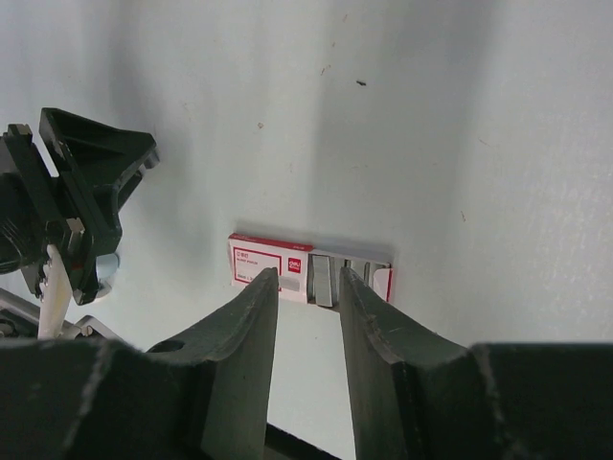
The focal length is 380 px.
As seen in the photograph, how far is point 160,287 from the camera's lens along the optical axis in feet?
1.153

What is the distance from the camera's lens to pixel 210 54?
265 millimetres

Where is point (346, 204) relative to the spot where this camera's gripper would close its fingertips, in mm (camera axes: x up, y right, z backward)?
(34, 24, -90)

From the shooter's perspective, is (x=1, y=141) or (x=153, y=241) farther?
(x=153, y=241)

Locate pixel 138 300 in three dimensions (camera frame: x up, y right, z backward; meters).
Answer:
(-0.069, -0.173, -0.374)

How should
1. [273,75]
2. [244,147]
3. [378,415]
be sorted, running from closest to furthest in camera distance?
[378,415]
[273,75]
[244,147]

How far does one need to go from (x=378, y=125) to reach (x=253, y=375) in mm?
172

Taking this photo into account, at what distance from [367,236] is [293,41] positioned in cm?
13.0

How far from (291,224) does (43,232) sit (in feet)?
0.481

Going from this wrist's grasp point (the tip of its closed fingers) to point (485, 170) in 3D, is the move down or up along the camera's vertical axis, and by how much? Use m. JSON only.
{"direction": "up", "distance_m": 0.049}

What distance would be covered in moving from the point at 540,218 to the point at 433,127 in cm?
7.2

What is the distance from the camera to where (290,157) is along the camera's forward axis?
251 millimetres

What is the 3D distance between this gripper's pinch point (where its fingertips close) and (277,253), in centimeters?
11.3

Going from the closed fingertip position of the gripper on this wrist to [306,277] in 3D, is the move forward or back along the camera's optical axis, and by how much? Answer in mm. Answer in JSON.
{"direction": "forward", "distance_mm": 104}

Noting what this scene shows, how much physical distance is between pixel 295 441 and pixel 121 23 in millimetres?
375

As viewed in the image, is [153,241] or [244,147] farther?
[153,241]

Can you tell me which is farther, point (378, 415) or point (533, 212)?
point (533, 212)

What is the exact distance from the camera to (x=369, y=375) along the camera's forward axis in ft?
0.228

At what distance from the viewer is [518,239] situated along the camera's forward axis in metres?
0.195

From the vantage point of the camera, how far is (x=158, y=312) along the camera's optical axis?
0.363 metres

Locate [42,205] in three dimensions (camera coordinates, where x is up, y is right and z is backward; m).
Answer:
(0.014, -0.147, -0.202)

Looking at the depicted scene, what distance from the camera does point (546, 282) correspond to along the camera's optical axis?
193mm

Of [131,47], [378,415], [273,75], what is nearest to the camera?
[378,415]

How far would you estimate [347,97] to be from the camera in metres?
0.223

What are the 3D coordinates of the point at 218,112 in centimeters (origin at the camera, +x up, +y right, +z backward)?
(8.7, -6.7, -27.3)

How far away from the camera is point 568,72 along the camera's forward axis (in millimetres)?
169

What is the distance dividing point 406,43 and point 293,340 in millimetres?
215
